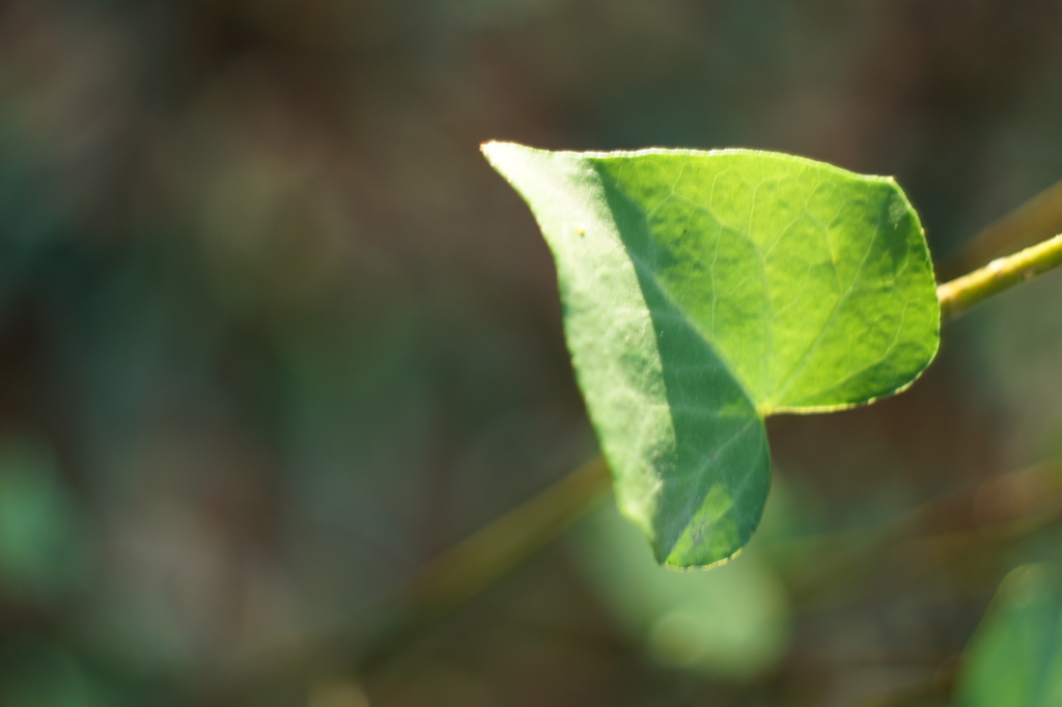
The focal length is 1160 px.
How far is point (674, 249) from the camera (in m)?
0.099
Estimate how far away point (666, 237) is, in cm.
9.8
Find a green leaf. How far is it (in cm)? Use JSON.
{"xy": [722, 315], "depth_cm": 10.3}
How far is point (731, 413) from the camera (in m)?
0.104
